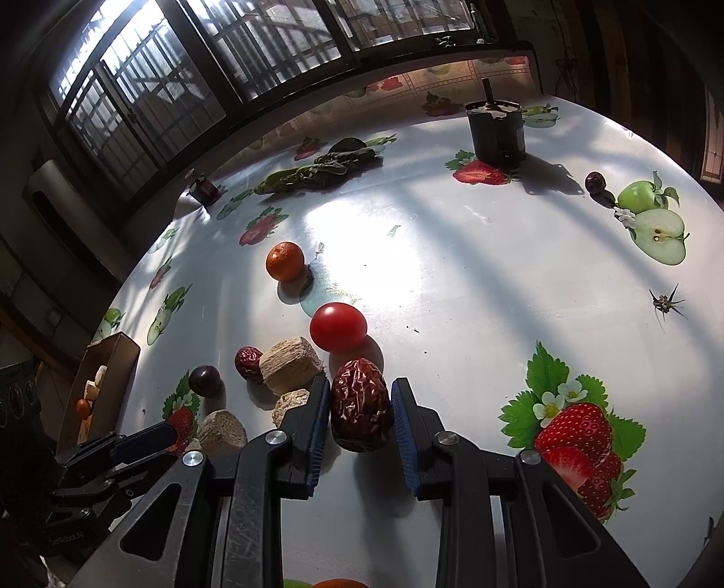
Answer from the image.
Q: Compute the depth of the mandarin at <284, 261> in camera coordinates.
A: approx. 21.4 centimeters
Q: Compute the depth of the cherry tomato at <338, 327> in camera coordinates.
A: approx. 15.1 centimeters
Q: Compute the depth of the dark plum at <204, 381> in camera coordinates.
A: approx. 17.6 centimeters
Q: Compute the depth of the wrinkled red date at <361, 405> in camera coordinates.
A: approx. 11.1 centimeters
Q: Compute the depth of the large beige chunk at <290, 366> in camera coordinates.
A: approx. 14.8 centimeters
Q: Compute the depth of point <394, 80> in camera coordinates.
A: approx. 37.7 centimeters
